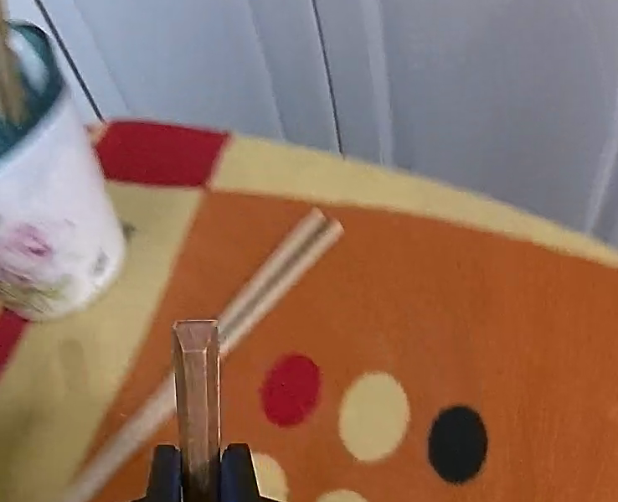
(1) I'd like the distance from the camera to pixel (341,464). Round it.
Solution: Depth: 20cm.
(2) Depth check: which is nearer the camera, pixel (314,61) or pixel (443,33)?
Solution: That's pixel (443,33).
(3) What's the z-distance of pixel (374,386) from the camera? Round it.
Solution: Approximately 23cm.
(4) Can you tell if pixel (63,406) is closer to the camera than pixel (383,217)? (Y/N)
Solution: Y.
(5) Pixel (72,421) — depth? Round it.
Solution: It's roughly 23cm from the lens.
